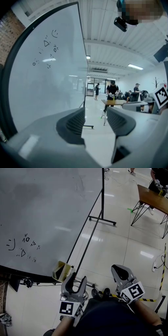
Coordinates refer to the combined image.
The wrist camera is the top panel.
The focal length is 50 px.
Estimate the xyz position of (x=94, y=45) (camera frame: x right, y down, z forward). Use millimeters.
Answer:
(380, -1555, 1684)

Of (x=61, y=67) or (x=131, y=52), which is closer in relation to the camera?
(x=61, y=67)

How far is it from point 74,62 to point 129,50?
2368 millimetres

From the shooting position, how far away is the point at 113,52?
5.696ft

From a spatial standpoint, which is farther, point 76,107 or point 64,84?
point 76,107

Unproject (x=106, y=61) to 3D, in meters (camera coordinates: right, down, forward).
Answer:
(1.239, -1.291, 2.451)

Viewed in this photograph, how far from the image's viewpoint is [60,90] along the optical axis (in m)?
0.261

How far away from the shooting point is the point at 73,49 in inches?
12.26

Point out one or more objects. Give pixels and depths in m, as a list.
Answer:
- board (49, 66): 0.168 m

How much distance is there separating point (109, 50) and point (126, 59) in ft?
3.569

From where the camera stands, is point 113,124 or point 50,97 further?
point 50,97

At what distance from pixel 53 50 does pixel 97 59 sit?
275.1 centimetres

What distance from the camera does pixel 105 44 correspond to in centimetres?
134.4

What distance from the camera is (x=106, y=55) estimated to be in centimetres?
206.3

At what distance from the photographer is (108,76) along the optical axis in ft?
10.093

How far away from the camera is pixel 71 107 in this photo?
0.398 meters

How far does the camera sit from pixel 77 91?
543mm

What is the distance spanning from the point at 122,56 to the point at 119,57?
0.647 ft
